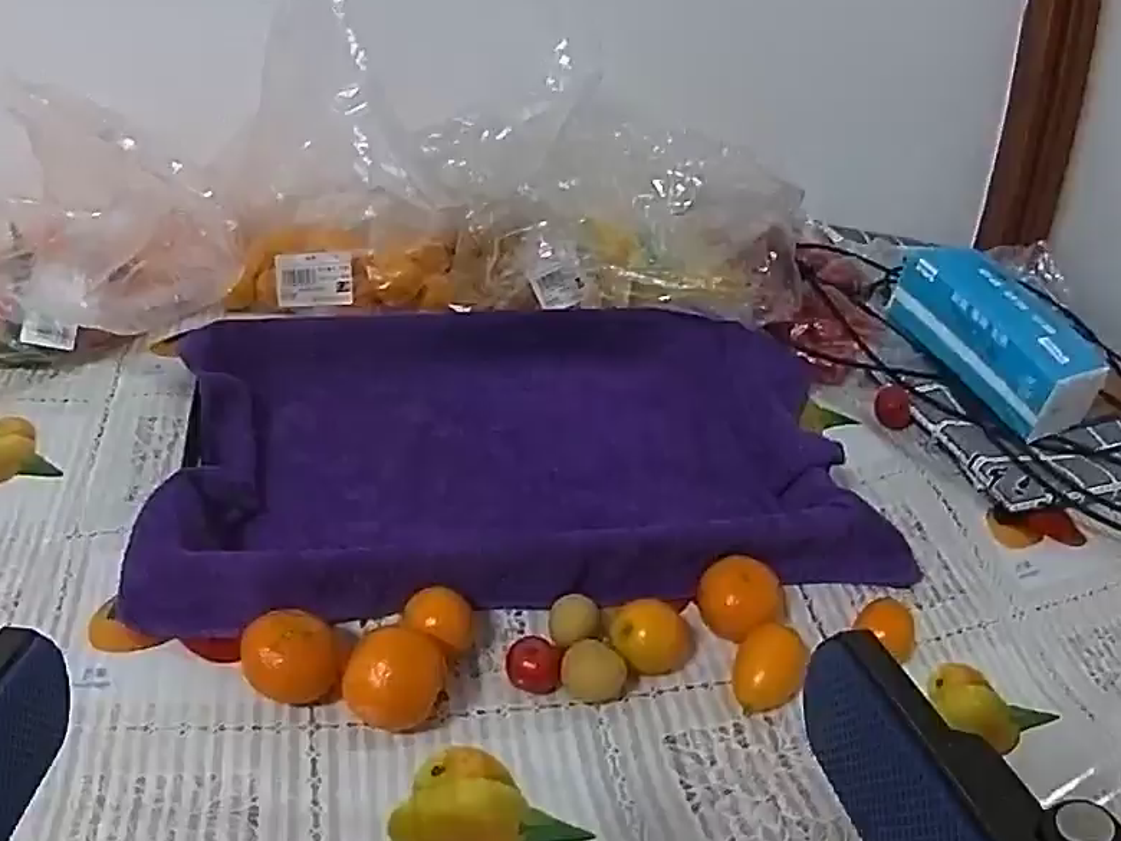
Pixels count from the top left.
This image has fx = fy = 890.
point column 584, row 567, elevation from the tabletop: 0.021 m
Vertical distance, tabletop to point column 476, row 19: 0.212 m
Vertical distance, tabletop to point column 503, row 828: 0.000 m
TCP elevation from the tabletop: 0.210 m
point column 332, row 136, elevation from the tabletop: 0.165 m
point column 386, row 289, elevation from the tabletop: 0.027 m
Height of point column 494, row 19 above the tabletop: 0.212 m
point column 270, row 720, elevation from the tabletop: 0.000 m
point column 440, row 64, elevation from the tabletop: 0.189 m
